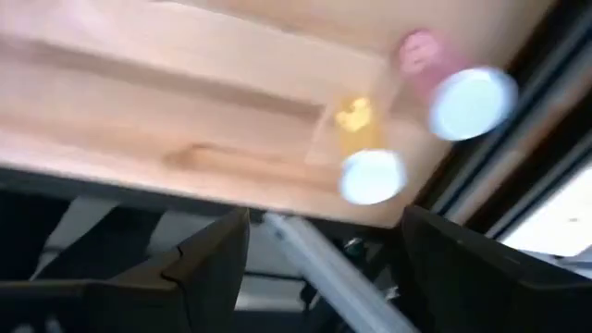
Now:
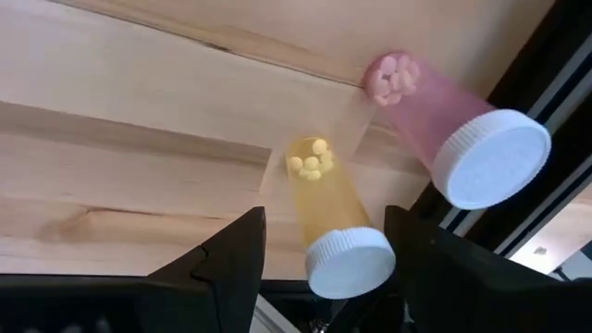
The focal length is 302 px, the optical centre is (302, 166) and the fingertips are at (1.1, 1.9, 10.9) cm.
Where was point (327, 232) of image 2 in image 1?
[356, 152]
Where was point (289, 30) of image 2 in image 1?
[339, 17]
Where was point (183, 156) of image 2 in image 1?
[259, 108]
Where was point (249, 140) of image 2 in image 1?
[308, 97]
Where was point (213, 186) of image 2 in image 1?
[278, 132]
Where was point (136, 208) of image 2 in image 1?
[224, 144]
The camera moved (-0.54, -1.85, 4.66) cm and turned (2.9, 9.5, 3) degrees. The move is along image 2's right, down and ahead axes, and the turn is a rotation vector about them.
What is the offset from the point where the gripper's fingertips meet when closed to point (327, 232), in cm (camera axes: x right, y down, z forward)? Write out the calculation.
Match in image 1: (356, 152)
Lens distortion: small
Without the rotation = (356, 152) rotated by (-2.9, -9.5, -3) degrees = (305, 166)
Parallax in y = 166 - 232 = -66 px
Pixels from centre = 166 - 166 = 0 px
Depth = (focal length * move down - pixels from centre * move ahead) / parallax = (302 * (-1.85) - 0 * 4.66) / (-66) = (-558.7 - 0) / (-66) = -558.7 / (-66) = 8.5 cm
Right of the camera = (x - centre x) * depth / focal length = (327 - 302) * 8.5 / 302 = 0.7 cm
Down from the camera = (y - centre y) * depth / focal length = (232 - 166) * 8.5 / 302 = 1.9 cm
From the fingertips = (right, down, depth) - fingertips = (0.7, 1.9, 8.5) - (1.1, 1.9, 10.9) = (-0.4, 0.0, -2.4) cm
Between the fingers? yes
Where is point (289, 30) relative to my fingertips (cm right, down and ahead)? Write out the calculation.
Match in image 1: (339, 17)
Lens distortion: small
Without the rotation = (339, 17) rotated by (-2.9, -9.5, -3) degrees = (281, 36)
Parallax in x = 281 - 289 = -8 px, too small to triangulate
Depth ≈ 10.1 cm
Right of the camera = (x - centre x) * depth / focal length = (289 - 302) * 10.1 / 302 = -0.4 cm
Down from the camera = (y - centre y) * depth / focal length = (30 - 166) * 10.1 / 302 = -4.5 cm
From the fingertips = (right, down, depth) - fingertips = (-0.4, -4.5, 10.1) - (1.1, 1.9, 10.9) = (-1.5, -6.4, -0.8) cm
Between the fingers? no
